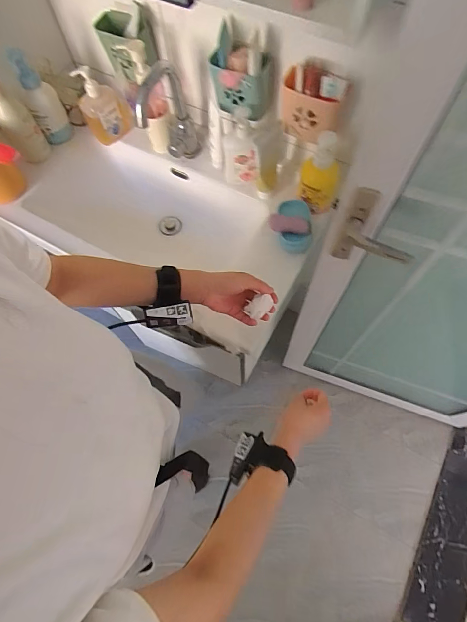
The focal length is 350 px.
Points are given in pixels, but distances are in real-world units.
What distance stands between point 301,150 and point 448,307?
648 millimetres

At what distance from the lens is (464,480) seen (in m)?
1.26

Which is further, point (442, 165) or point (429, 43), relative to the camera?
point (429, 43)

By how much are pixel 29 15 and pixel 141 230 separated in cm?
60.3

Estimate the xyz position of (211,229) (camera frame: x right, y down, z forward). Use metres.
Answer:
(-0.066, -0.242, 1.041)

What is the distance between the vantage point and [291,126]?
71.9 cm

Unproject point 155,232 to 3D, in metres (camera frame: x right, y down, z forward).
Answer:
(-0.223, -0.226, 1.002)

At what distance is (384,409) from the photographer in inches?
53.58

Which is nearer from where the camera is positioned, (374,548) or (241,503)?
(241,503)

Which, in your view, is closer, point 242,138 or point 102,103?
point 242,138

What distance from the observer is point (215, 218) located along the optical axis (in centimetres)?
101.4

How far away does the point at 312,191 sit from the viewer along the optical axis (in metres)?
0.75

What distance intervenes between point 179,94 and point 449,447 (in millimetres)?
1464

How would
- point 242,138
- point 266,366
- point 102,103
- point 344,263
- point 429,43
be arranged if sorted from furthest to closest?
1. point 266,366
2. point 102,103
3. point 242,138
4. point 344,263
5. point 429,43

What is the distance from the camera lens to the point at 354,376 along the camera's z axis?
1266mm

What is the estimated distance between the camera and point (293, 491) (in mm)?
1265

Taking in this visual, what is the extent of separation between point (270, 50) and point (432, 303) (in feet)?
2.69

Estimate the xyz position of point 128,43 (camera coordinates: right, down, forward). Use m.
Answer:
(-0.210, -0.535, 0.702)

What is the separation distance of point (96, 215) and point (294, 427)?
0.82m

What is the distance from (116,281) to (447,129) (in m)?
0.47

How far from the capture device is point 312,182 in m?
0.76

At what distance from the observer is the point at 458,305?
40.68 inches

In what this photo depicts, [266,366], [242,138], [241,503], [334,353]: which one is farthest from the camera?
[266,366]
